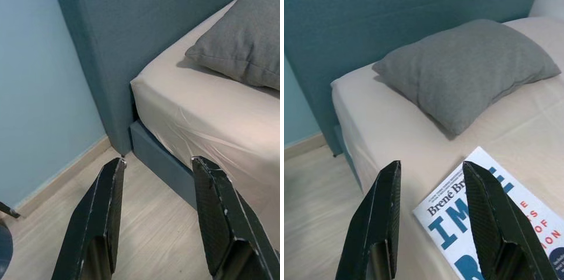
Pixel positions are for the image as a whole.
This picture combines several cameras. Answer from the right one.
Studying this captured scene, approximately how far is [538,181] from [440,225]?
20.0 centimetres

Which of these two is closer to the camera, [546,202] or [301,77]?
[546,202]

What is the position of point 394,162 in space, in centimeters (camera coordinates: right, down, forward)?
(-1.4, 1.0, 10.6)

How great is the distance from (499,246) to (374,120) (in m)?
0.468

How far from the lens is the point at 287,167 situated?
2.967 ft

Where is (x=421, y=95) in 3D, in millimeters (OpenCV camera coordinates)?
(-6, -91, 493)

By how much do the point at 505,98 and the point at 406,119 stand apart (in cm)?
24.0

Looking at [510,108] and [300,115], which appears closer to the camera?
[510,108]

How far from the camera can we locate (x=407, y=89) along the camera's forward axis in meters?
0.522

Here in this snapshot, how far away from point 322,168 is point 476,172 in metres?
0.918

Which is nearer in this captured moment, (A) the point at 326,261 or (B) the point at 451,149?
(B) the point at 451,149

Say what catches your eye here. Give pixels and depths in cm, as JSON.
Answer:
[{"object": "book", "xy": [461, 232], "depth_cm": 33.1}]

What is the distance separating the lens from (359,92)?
58.2 centimetres

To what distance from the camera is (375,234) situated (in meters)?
0.068

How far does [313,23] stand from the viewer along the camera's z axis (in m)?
0.525

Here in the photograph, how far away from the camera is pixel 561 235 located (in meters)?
0.282

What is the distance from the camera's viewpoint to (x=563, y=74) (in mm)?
649

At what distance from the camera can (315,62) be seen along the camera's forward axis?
0.591m
